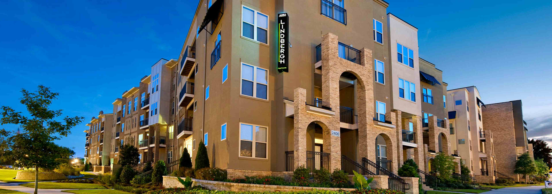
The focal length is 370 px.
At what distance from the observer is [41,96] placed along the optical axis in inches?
676

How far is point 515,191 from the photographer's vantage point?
93.1 ft

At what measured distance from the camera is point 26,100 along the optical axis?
16703 millimetres

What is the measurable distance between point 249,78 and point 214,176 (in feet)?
18.5

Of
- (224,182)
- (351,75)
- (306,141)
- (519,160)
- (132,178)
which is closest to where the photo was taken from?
(224,182)

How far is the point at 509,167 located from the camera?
54562 millimetres

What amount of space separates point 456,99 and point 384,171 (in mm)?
32836

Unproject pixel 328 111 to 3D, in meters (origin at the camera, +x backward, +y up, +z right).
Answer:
(-19.62, -0.74, 2.78)

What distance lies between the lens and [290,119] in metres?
19.9

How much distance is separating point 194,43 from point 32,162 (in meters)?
19.2

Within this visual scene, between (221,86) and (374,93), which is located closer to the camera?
(221,86)

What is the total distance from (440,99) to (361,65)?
18776mm

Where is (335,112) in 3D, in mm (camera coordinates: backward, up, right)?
(-20156, -839, 3234)

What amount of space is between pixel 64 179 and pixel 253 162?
24.0 meters

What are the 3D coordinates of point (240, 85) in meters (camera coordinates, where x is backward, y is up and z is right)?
(-19.59, 0.59, -1.88)

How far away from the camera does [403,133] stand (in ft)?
94.6

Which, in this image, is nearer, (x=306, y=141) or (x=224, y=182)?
(x=224, y=182)

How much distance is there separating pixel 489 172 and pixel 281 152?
39536 millimetres

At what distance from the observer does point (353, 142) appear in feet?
74.2

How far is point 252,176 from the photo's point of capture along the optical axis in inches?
735

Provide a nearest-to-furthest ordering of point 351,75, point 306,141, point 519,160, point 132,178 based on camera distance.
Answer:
point 306,141
point 351,75
point 132,178
point 519,160

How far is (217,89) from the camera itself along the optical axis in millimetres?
22047
